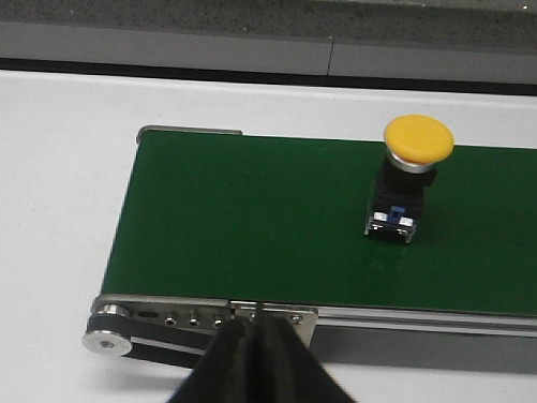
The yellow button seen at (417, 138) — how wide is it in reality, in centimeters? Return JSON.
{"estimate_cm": 3.8}
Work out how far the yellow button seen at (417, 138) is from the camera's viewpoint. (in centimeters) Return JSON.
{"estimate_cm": 30.4}
